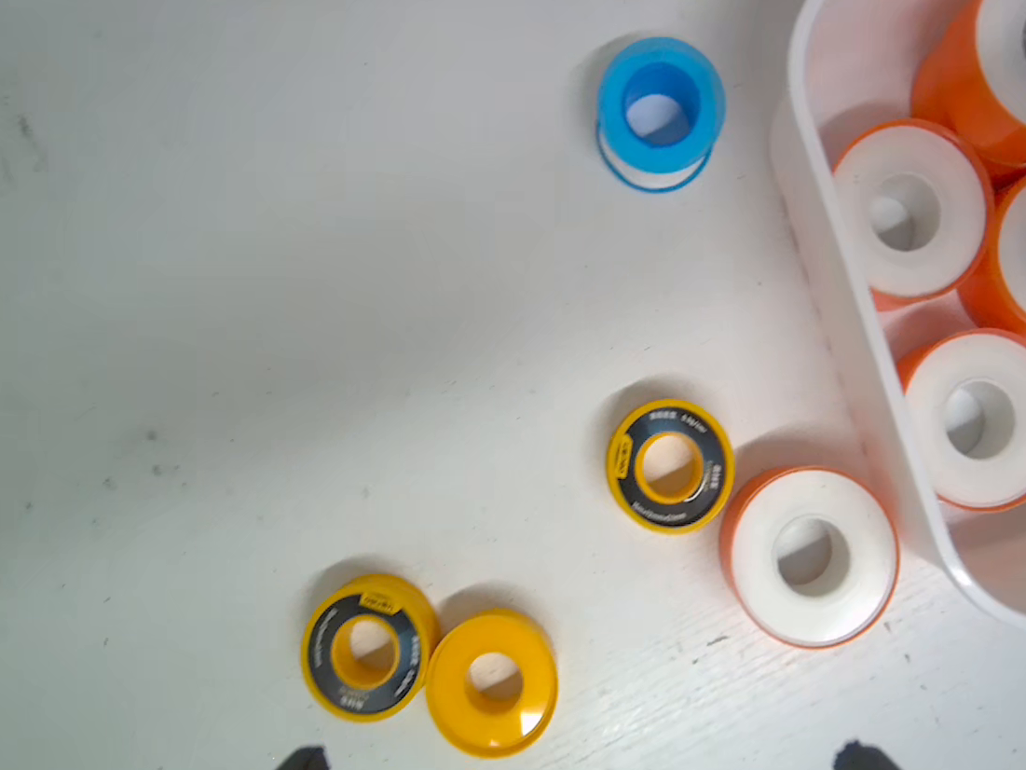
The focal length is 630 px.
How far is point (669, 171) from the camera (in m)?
0.264
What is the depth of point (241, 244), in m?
0.282
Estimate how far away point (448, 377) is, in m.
0.283
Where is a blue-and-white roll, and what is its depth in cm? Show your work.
Pixel: (660, 73)
Edges: (597, 115), (724, 115)
Apparent span = 724 - 597 = 127 px
Actual span ≈ 5.3 cm
Depth = focal length · actual span / apparent span = 630 · 5.3 / 127 = 26.3 cm
